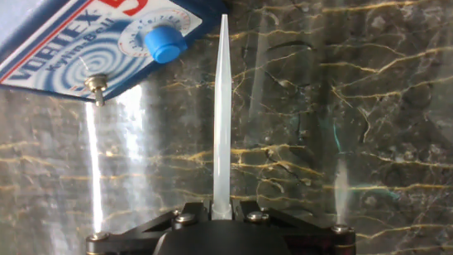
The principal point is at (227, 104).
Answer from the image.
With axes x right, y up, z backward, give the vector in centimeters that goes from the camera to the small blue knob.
-3.8, 3.8, -22.9

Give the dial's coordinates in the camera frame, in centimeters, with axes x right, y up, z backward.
-3.4, 5.4, -23.4

